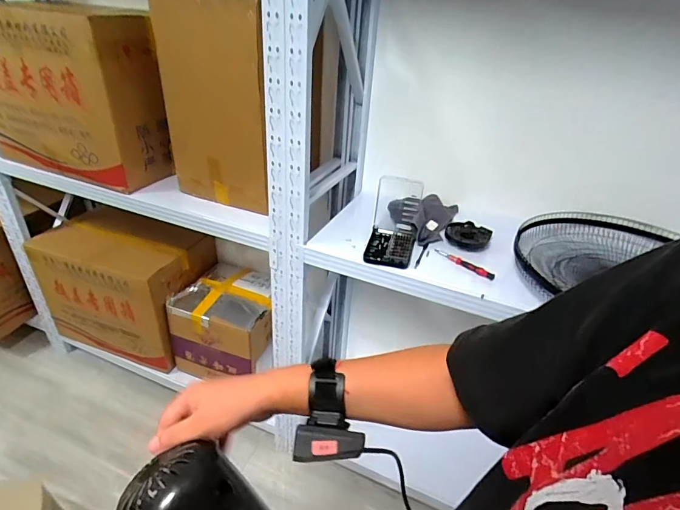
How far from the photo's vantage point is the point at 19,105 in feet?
4.003

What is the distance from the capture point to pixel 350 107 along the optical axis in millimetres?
1176

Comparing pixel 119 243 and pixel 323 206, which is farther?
pixel 119 243

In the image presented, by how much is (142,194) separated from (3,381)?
1.218 metres

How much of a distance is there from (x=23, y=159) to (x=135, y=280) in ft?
1.713

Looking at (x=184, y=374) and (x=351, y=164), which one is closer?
(x=351, y=164)

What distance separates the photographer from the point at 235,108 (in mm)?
1036

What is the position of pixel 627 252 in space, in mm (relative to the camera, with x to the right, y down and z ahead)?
(764, -7, 1101)

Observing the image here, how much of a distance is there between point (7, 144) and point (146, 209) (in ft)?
1.920

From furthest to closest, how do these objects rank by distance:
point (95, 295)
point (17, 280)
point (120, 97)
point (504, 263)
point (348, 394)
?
1. point (17, 280)
2. point (95, 295)
3. point (120, 97)
4. point (504, 263)
5. point (348, 394)

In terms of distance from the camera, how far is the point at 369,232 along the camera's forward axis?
1088mm

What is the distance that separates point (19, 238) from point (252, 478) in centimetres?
127.7

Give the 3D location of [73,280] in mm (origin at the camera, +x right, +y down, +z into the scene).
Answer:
(-1004, 95, 1562)

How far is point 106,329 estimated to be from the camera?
1.653 m

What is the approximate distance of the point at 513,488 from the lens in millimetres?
286

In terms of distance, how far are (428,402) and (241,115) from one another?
862 mm

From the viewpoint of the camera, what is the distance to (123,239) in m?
1.595

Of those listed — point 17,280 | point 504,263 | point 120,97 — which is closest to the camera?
point 504,263

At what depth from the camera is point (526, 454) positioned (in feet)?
0.929

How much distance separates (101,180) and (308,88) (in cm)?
74.3

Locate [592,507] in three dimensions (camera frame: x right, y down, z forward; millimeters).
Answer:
(129, 129, 213)

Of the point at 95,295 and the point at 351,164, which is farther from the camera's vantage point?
the point at 95,295

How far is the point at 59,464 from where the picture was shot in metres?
1.487
